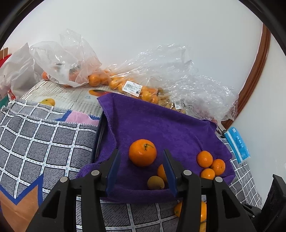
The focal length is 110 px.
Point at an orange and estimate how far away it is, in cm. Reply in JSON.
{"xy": [142, 152], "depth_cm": 14.9}
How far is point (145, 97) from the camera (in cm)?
32.0
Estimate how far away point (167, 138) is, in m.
0.24
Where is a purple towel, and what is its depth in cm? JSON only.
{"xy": [157, 125], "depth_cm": 26.7}
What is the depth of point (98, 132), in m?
0.15
